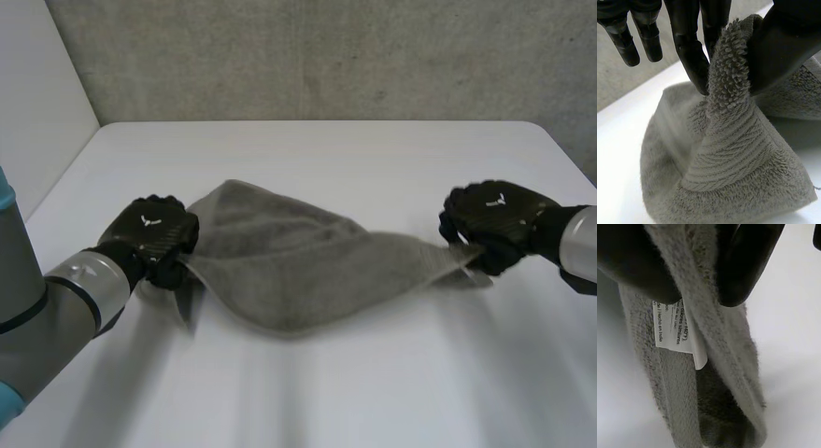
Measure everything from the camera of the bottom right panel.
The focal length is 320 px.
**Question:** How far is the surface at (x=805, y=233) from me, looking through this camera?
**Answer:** It's roughly 57.9 cm from the lens.

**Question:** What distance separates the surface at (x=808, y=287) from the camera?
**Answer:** Depth: 47.1 cm.

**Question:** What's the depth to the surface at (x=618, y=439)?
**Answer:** Around 30.1 cm.

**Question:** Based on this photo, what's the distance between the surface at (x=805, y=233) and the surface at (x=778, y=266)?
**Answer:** ~14.8 cm

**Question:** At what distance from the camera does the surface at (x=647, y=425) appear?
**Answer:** Somewhere near 31.4 cm.

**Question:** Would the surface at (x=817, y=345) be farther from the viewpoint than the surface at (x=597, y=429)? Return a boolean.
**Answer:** true

